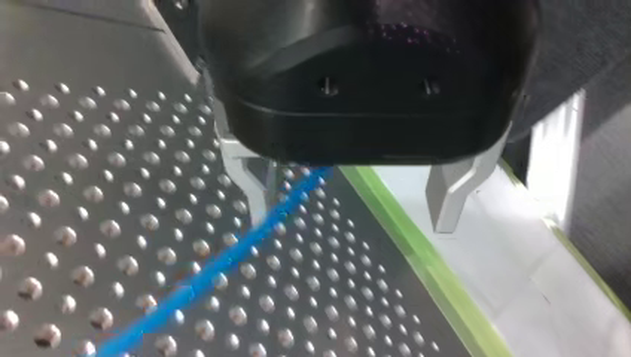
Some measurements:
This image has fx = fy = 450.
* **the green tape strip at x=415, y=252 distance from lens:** 370mm
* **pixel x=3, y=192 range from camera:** 188mm
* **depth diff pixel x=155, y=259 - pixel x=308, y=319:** -38mm
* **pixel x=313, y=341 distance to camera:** 243mm
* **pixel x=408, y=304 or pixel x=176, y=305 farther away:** Pixel x=408, y=304
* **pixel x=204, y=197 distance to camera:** 259mm
